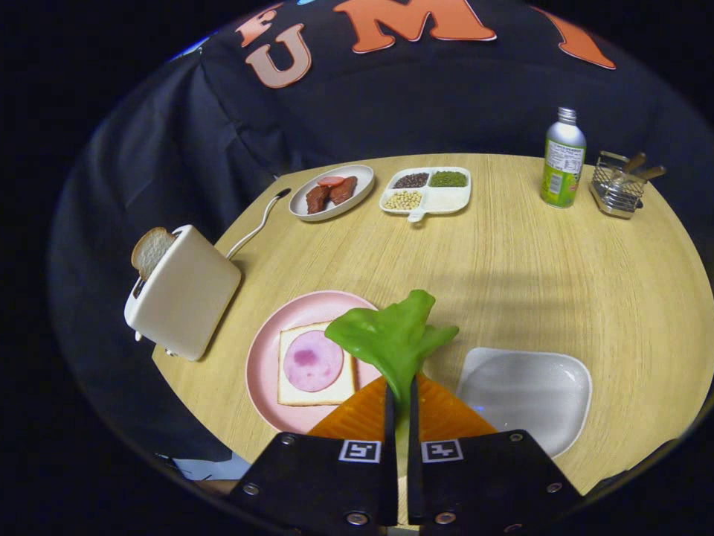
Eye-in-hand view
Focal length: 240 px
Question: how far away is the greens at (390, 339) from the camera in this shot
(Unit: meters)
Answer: 0.149 meters

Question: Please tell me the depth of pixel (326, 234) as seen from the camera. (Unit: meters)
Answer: 0.459 meters

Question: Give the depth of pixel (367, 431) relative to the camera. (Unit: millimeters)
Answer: 78 millimeters

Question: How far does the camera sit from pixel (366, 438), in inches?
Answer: 2.8 inches

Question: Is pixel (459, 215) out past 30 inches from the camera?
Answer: No

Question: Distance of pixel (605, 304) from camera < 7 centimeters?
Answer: No

